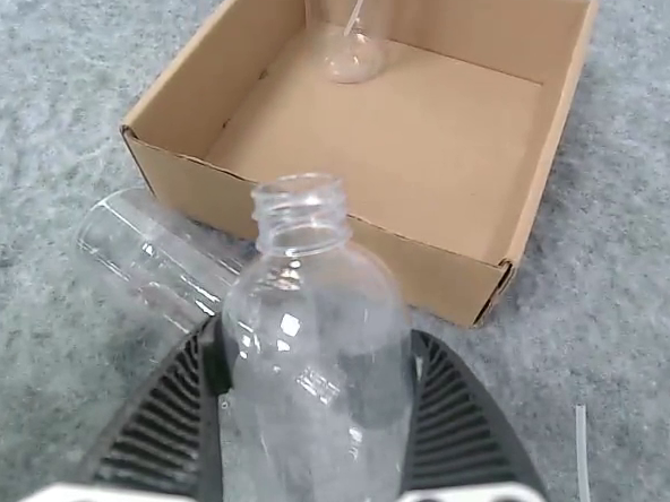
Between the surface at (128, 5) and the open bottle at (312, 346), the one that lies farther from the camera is the surface at (128, 5).
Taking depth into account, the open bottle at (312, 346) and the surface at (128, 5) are 31.0 centimeters apart.
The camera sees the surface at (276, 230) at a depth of 12.3 centimeters.
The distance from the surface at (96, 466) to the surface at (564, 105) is 19.4 centimeters.
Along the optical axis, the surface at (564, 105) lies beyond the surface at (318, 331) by 7.6 centimeters.
